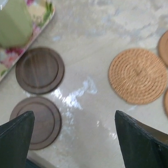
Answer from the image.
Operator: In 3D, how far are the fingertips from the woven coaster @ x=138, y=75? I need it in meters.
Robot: 0.172
